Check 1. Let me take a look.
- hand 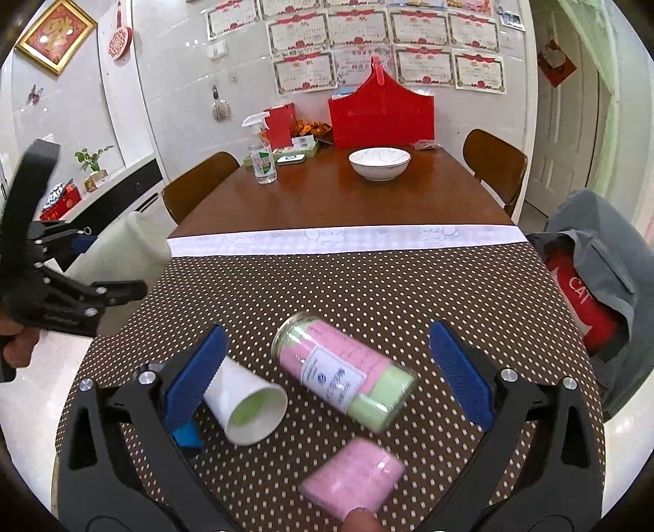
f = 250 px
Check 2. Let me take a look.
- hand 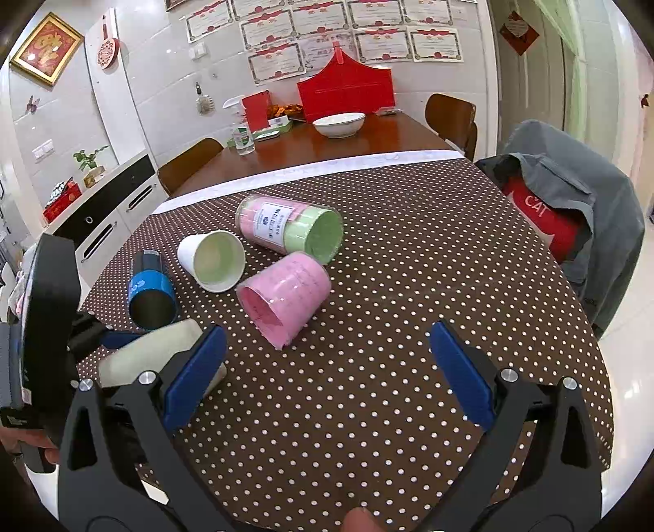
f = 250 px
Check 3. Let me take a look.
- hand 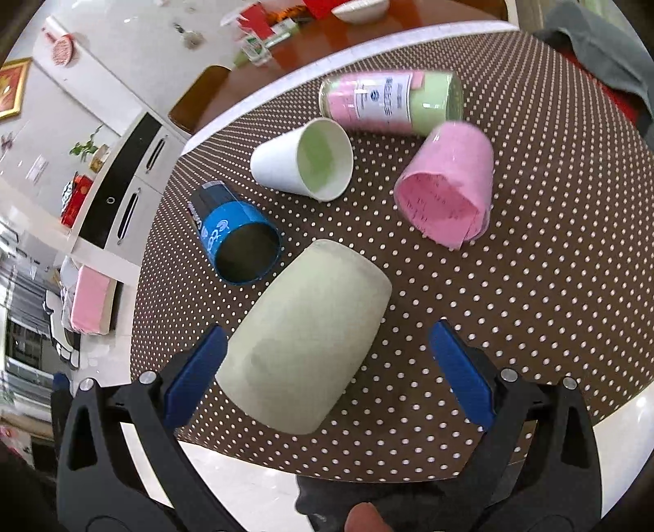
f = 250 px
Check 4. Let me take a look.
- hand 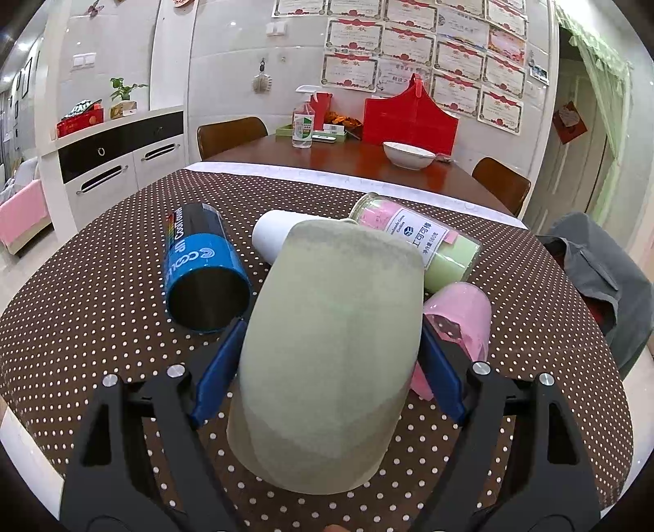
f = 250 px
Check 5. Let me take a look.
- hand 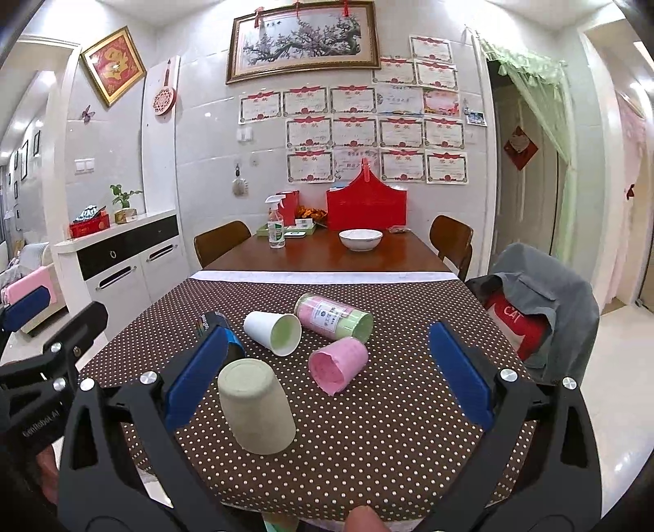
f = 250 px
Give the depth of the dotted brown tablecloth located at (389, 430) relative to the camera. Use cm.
24.8 cm
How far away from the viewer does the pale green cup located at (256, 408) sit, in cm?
20.0 cm
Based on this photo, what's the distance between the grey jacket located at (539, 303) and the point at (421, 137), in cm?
115.4 cm
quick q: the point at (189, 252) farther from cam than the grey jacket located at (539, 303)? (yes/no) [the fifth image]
Yes
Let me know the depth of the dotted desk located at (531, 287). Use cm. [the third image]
13.2 cm
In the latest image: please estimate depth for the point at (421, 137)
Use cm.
131.4 cm
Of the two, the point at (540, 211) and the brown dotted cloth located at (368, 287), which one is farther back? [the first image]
The point at (540, 211)
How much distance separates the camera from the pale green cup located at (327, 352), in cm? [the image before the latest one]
8.3 cm
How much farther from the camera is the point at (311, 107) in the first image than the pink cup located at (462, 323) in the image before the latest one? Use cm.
90.0 cm
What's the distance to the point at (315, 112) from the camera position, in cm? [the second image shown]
101.4 cm
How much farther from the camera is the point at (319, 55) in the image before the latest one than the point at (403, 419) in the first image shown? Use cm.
77.9 cm
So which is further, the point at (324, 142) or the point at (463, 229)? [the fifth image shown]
The point at (324, 142)
